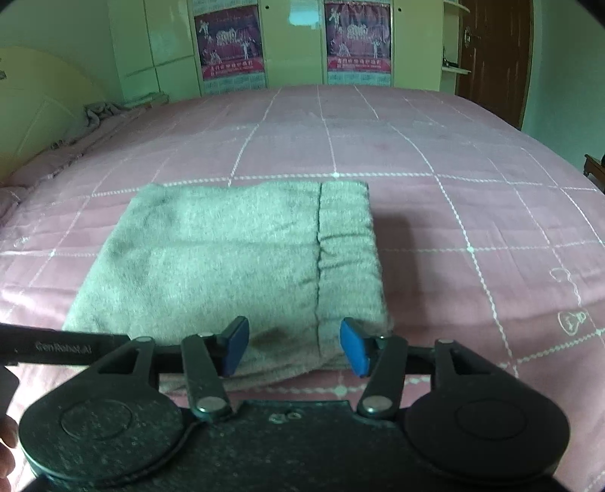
I'd like to know the distance between point <398, 290> and point <179, 226>.
A. 49.1 cm
B. 22.8 cm
B.
Estimate the depth separation of point <241, 97> relative to point <484, 150>.
A. 23.9 cm
B. 48.7 cm
C. 99.3 cm
D. 11.7 cm
B.
How far away does point <140, 346> sit from the point where this was shot?
A. 17.0 cm
B. 8.0 cm
B.
Give an estimate of the distance between point <484, 150> and point <194, 327>.
A. 166.9 cm
B. 100.1 cm
C. 60.0 cm
D. 278.3 cm
C.
Where along the depth axis is point <171, 259>, counting from the camera?
A. 24.4 cm
B. 12.0 cm
A.
